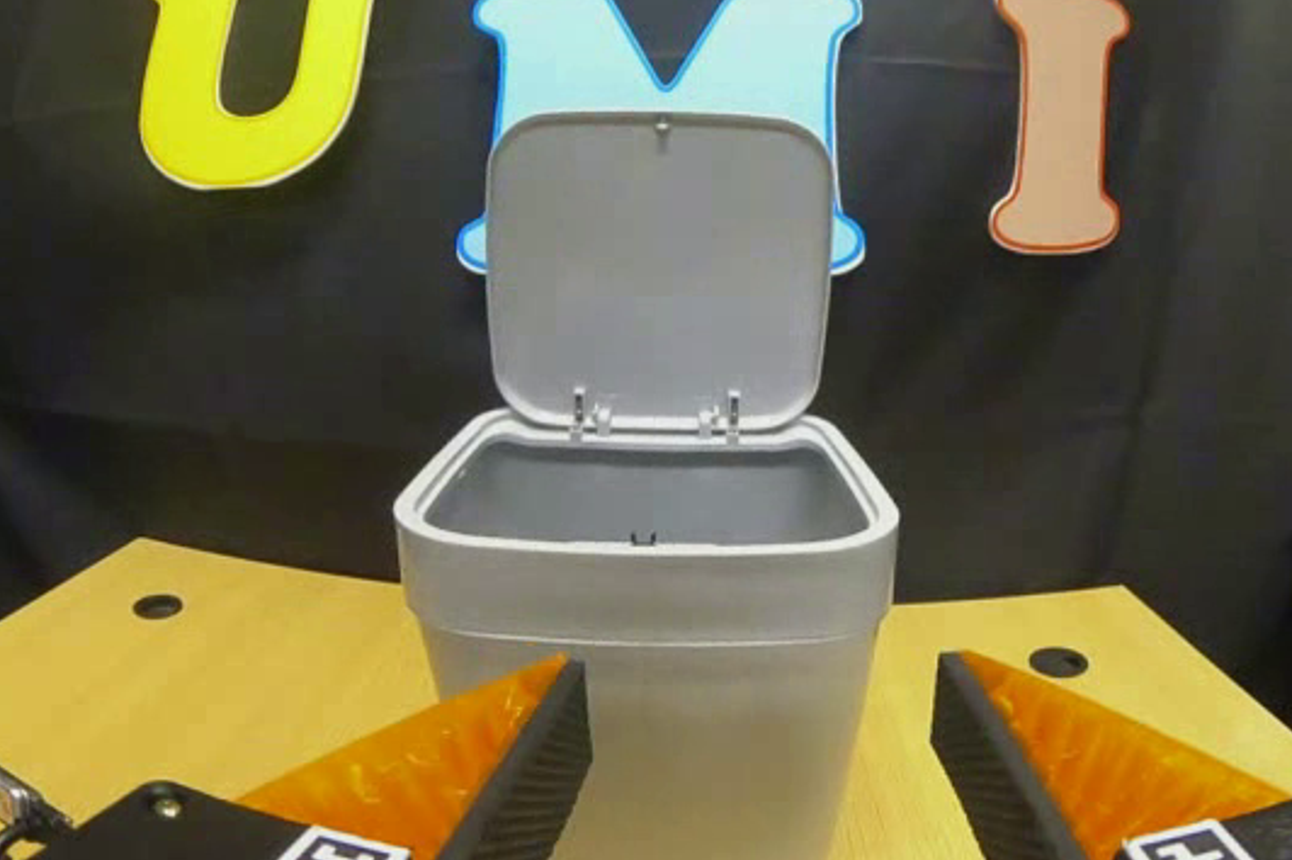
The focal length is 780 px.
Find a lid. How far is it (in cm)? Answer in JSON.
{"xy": [659, 239], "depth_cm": 41.6}
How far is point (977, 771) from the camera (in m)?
0.113
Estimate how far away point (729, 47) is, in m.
0.605
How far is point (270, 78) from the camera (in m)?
0.587
